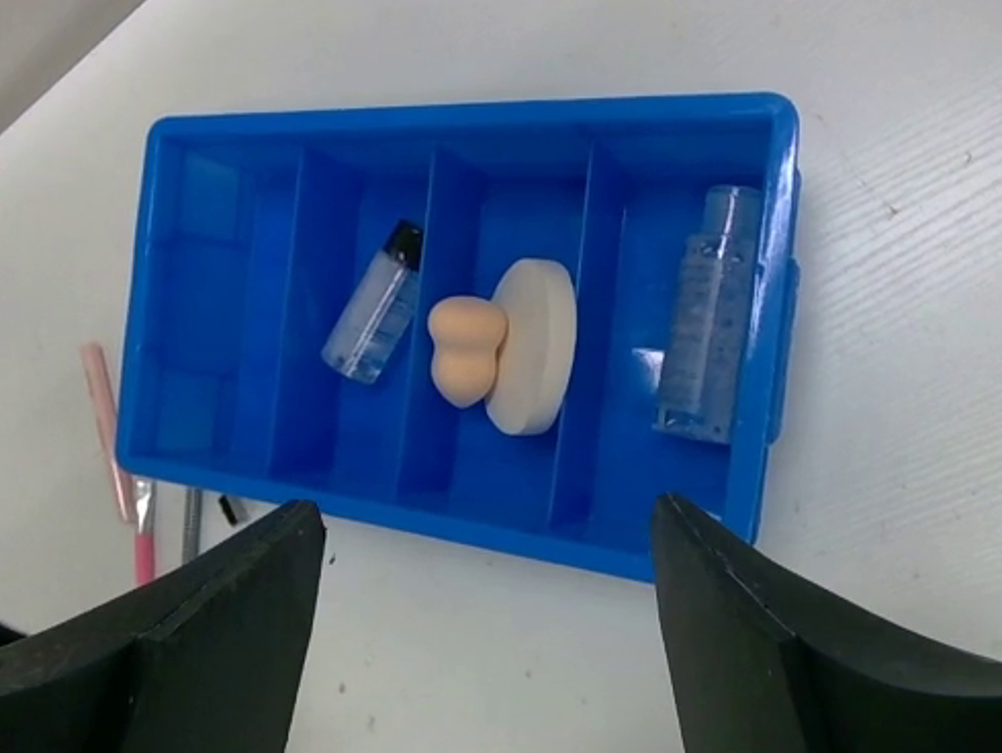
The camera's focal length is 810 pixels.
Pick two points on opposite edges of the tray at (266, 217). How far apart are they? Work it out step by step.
True span: about 19.8 cm
Edge pixels: (445, 537), (477, 104)
Span in the image = sqrt((477 - 445)^2 + (537 - 104)^2) = 434 px
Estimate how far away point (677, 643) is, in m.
0.125
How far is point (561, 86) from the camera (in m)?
0.439
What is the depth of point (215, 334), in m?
0.499
